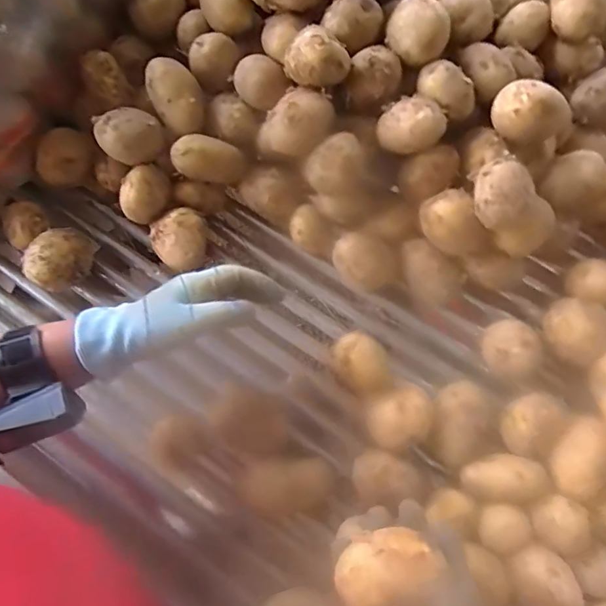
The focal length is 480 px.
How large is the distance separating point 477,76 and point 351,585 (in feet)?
1.584

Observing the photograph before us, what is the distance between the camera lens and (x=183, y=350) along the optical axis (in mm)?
498

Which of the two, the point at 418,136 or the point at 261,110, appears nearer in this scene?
the point at 418,136

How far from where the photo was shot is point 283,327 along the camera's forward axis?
1.833 feet

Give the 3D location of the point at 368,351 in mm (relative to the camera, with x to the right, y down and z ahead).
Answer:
(63, 47, 464)

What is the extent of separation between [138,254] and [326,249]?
0.230 metres

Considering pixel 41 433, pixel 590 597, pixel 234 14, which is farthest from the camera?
pixel 234 14

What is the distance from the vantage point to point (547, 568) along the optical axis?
0.436m

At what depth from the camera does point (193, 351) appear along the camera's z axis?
0.502 m

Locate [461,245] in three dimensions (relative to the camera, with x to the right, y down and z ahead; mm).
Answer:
(168, -61, 508)

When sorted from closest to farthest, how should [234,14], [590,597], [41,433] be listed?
1. [41,433]
2. [590,597]
3. [234,14]

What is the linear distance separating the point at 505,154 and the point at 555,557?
1.263ft

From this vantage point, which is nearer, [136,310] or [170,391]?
[136,310]

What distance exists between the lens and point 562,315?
51.7 centimetres

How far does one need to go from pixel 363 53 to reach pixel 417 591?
1.561 feet

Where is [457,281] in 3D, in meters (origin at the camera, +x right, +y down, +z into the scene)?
(0.174, -0.025, 0.538)

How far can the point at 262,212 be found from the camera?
56.9 cm

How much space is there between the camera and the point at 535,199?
0.471 m

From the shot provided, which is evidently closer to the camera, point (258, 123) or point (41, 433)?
point (41, 433)

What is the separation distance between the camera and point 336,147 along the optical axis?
0.476 meters

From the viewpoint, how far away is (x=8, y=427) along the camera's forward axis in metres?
0.362

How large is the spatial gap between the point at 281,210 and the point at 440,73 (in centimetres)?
21.8

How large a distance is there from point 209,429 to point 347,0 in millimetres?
469
